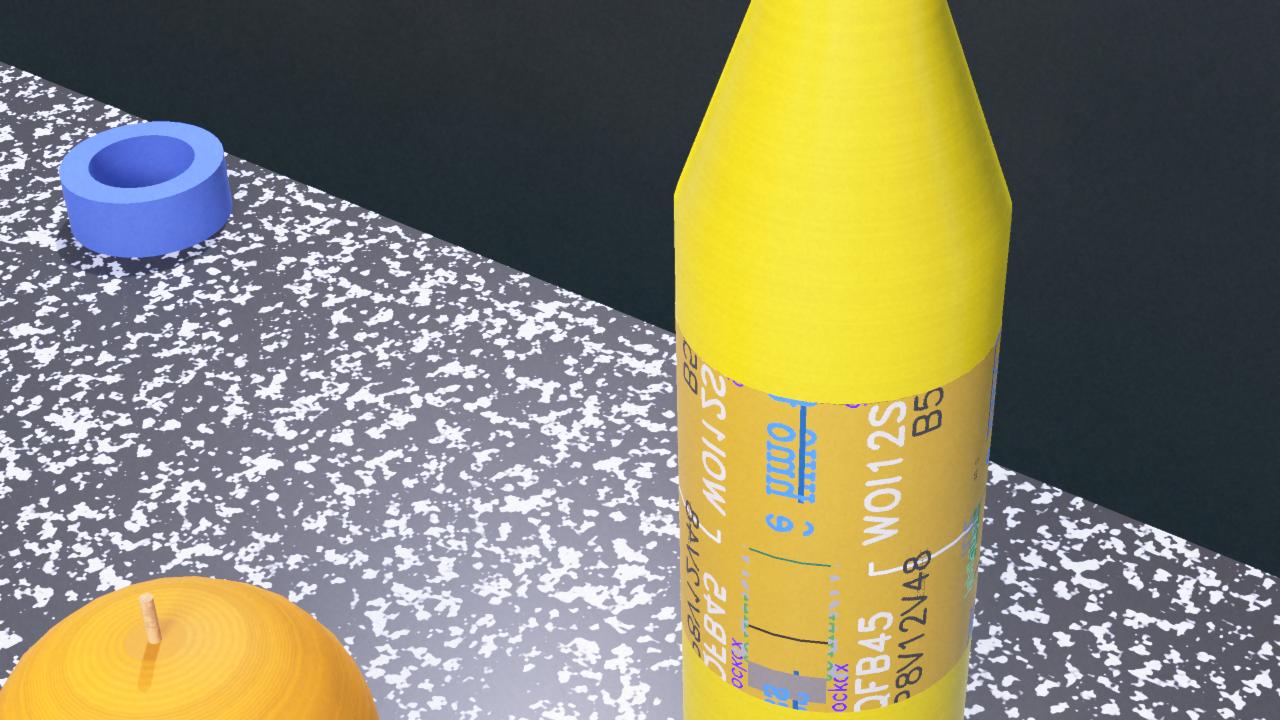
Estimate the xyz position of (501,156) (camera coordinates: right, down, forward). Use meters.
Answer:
(-0.072, -0.105, 1.048)

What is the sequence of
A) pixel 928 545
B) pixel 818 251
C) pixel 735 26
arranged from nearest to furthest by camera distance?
pixel 818 251
pixel 928 545
pixel 735 26

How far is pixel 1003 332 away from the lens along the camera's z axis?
0.900m

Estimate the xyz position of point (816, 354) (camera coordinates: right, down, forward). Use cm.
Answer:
(3.0, -0.1, 34.5)

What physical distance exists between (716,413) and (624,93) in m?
0.622

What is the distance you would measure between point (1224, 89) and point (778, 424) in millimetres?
477

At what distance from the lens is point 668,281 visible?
1017mm

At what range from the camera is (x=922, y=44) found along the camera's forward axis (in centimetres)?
32.9

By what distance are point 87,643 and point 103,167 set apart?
11.22 inches

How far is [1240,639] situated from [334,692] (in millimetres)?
213

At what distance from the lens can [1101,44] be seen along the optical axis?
798 millimetres

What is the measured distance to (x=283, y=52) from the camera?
1.117m

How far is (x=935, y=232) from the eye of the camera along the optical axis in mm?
337

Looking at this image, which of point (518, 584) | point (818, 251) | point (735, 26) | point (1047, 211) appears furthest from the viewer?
point (735, 26)

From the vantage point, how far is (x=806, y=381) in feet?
1.144

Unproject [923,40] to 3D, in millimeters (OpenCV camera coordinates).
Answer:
(46, -52, 329)

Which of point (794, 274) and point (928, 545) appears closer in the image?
point (794, 274)

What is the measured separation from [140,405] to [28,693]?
0.612ft

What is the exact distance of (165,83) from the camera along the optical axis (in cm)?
120.0

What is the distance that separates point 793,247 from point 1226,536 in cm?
59.7

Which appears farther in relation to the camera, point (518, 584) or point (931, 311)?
point (518, 584)

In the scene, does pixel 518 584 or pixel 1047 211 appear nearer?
pixel 518 584

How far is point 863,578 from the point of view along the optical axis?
374mm
